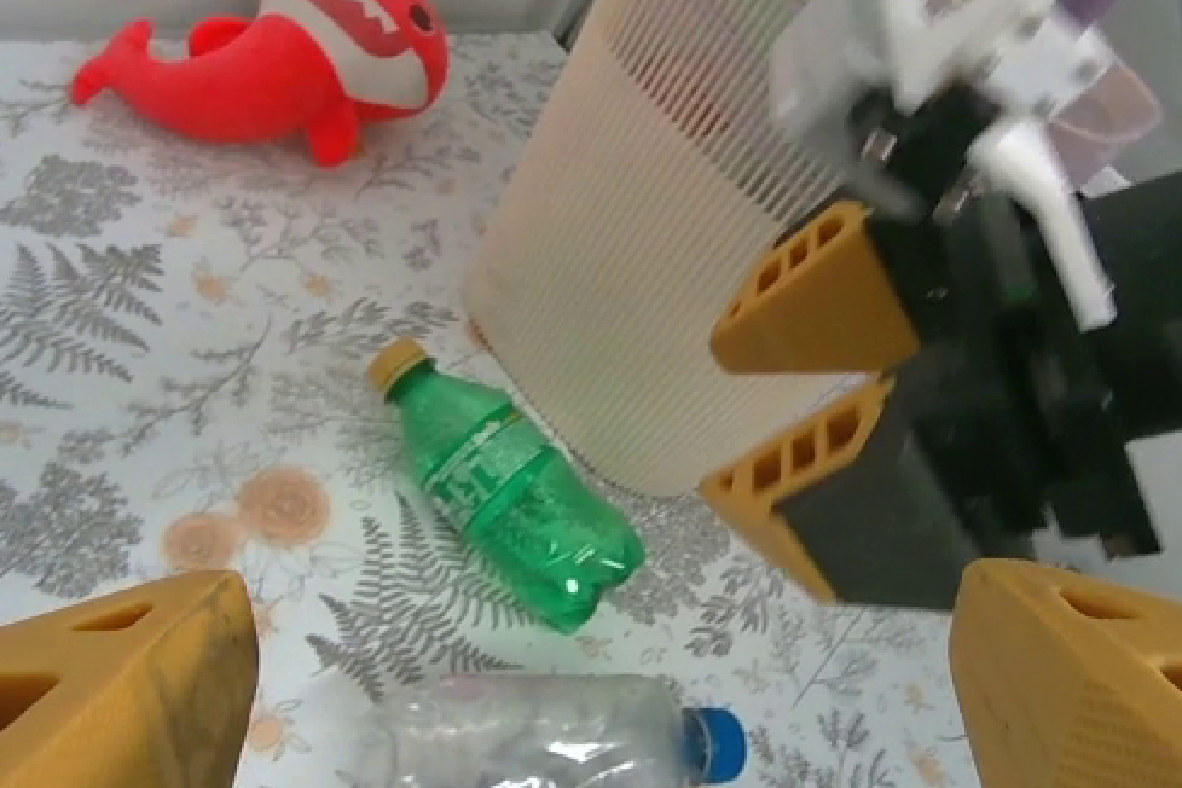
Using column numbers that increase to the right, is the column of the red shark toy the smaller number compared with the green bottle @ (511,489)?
Yes.
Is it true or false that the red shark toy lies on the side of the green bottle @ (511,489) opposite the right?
True.
